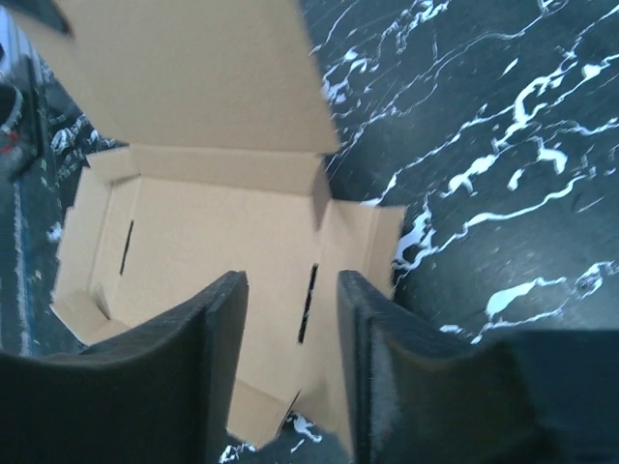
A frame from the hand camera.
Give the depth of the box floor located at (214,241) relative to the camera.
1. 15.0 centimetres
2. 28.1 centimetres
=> 2
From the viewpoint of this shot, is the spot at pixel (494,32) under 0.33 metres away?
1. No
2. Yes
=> 2
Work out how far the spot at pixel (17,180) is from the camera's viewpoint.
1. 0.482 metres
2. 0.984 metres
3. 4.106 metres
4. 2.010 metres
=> 1
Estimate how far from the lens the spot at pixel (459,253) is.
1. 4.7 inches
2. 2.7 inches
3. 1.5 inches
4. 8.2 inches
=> 4
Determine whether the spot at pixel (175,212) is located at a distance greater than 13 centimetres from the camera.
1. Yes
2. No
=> 1
